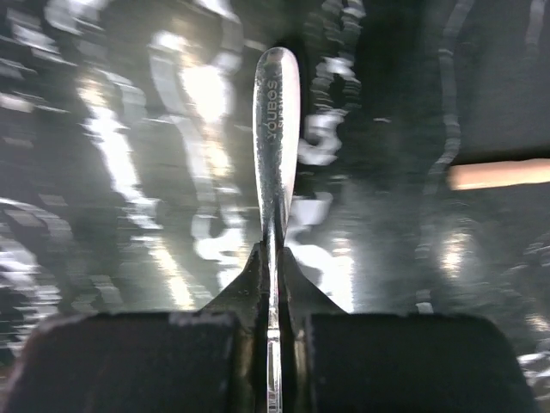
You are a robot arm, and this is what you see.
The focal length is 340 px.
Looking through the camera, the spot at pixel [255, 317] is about 7.2 centimetres away.
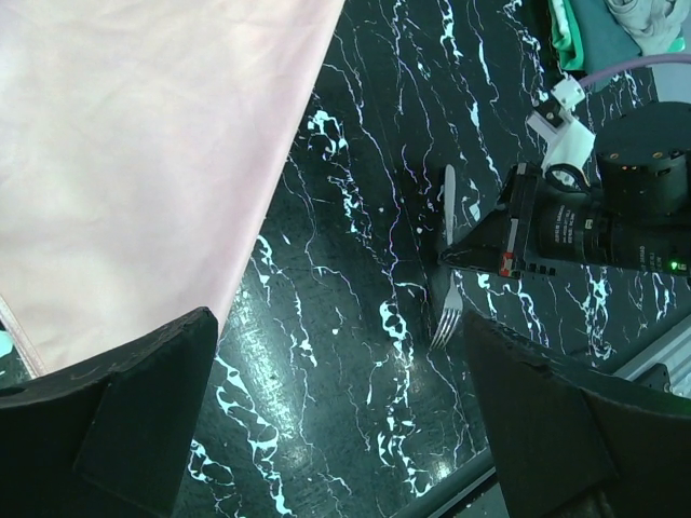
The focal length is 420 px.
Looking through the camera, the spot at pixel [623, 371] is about 58.0 centimetres away.
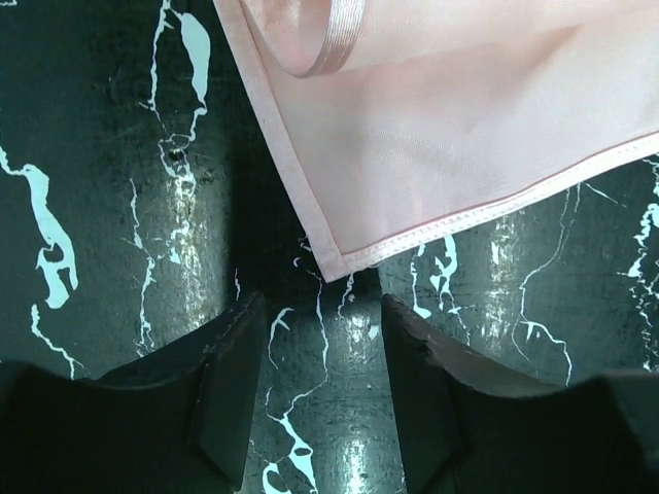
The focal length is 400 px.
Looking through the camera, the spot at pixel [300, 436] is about 17.7 centimetres away.
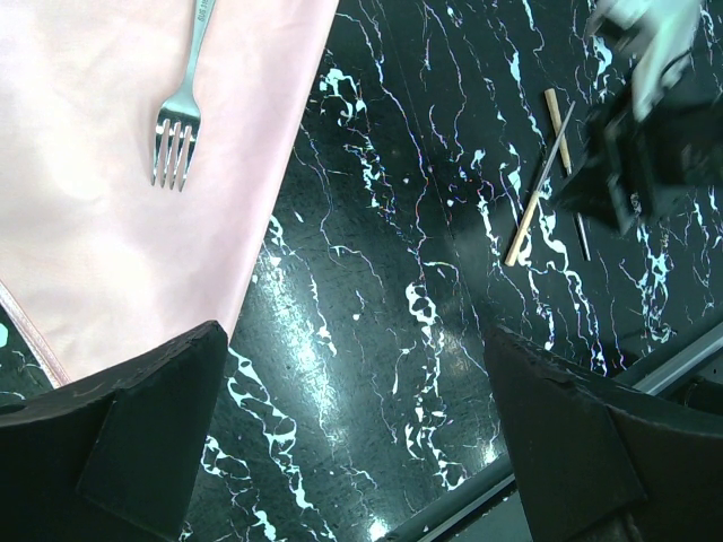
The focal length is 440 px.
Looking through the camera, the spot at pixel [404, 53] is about 38.0 centimetres away.
